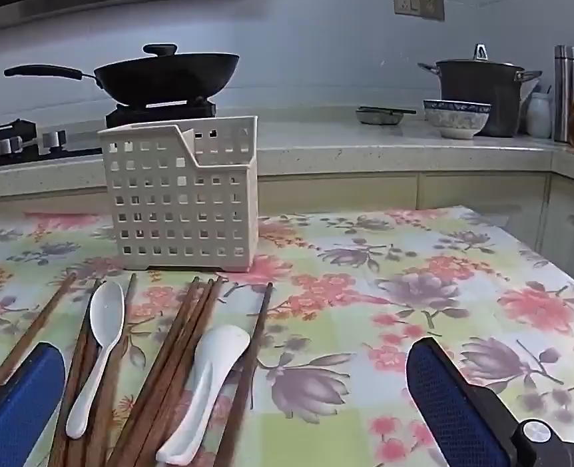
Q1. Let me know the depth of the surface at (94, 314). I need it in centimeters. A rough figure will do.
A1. 29

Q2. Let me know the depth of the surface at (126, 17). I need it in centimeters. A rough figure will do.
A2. 98

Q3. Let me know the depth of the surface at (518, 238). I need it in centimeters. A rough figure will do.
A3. 72

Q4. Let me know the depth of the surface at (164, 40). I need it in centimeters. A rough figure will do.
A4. 102

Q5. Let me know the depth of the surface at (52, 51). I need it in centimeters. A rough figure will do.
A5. 97

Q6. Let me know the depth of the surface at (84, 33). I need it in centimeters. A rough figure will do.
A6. 97

